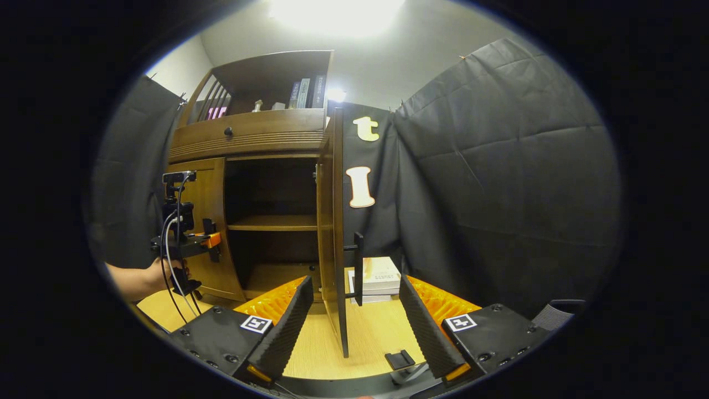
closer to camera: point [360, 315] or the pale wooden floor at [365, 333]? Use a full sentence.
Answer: Point [360, 315] and the pale wooden floor at [365, 333] differ in depth, and the closer of them is the pale wooden floor at [365, 333].
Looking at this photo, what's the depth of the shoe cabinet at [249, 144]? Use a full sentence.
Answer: From the lens, the shoe cabinet at [249, 144] is about 40.5 cm away.
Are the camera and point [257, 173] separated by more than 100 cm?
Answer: No.
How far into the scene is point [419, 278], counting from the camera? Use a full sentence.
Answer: The depth of point [419, 278] is 93.9 cm.
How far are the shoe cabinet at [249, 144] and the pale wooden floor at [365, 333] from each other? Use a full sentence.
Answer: The Euclidean distance from the shoe cabinet at [249, 144] to the pale wooden floor at [365, 333] measures 72.2 cm.
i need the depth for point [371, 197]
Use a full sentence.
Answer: Measured from the camera, point [371, 197] is 120.3 cm away.
